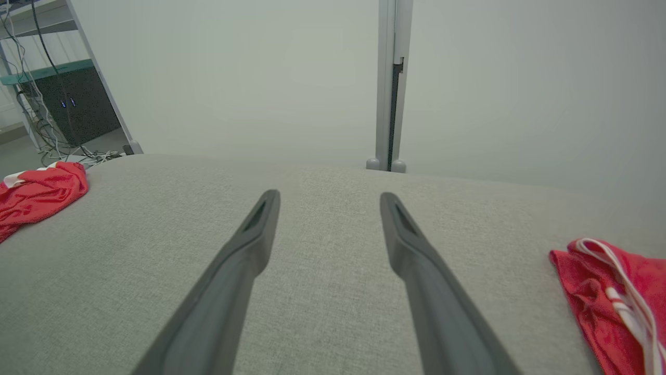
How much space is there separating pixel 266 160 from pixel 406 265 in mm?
799

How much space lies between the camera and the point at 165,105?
853 mm

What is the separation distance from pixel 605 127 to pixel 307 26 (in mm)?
681

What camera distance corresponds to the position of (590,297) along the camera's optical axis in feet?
0.62

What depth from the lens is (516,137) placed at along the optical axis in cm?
56.9

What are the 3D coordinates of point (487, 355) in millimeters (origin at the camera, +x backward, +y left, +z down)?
(-52, -33, 37)

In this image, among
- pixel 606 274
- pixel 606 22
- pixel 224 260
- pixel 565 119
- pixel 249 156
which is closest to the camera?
pixel 224 260

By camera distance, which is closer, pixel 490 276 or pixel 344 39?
pixel 490 276

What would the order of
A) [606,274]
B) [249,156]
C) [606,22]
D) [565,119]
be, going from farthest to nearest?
[249,156] → [565,119] → [606,22] → [606,274]

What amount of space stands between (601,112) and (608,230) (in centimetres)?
37.3

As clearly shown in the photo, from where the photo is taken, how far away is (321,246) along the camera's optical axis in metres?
0.27

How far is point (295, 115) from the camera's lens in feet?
2.35

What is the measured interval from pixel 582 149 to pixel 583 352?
555 millimetres

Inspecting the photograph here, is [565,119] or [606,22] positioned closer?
[606,22]

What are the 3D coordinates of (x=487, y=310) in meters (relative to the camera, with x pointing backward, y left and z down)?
(-0.204, -0.128, 0.104)

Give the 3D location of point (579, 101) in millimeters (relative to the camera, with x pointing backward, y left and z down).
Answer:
(-493, -504, -169)

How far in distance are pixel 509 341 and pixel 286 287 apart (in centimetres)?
18.4

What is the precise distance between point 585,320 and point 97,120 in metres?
2.50

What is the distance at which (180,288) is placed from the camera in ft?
0.79

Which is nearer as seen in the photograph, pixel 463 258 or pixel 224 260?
pixel 224 260

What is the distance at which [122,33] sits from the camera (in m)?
0.75

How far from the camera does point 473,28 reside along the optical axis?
49.2 cm

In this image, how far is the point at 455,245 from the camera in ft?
0.87
